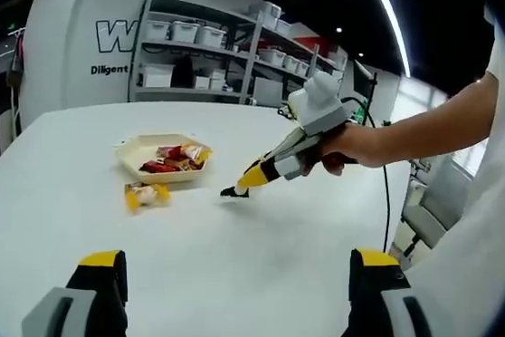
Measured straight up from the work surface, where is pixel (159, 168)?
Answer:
It's 0.8 inches up.
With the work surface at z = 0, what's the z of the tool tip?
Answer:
I'd estimate 4.4 inches.
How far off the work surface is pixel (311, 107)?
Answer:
It's 7.7 inches up.
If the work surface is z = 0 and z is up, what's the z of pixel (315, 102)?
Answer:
It's 8.0 inches up.
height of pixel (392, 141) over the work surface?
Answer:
Its height is 7.7 inches.
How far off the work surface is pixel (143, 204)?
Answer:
It's 0.0 inches up.
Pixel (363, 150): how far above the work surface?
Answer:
Its height is 6.5 inches.
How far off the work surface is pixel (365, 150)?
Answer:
It's 6.6 inches up.
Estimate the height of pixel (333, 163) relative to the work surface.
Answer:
Its height is 5.1 inches.
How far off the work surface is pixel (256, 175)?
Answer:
Its height is 3.3 inches.
